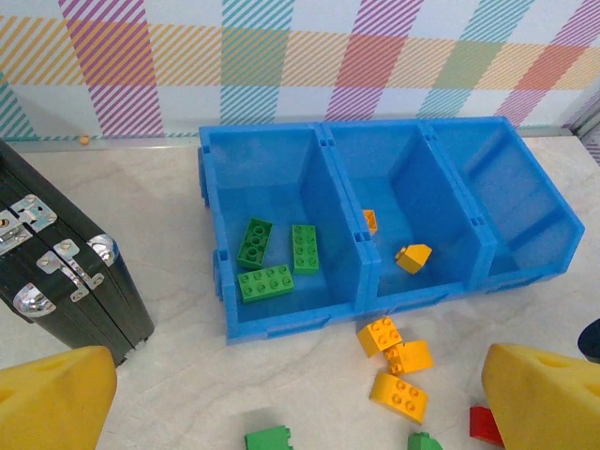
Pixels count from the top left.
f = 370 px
- Which way does the black case at (66, 278) need to move, left or right, to be horizontally centred in the photo?
- right
- Will moving the gripper forward by 26 cm undershoot the green lego at (305, 250) at the fingertips?
- yes
- left or right: which way does the black case at (66, 278) go to reach the yellow lego at (392, 393)?
- right
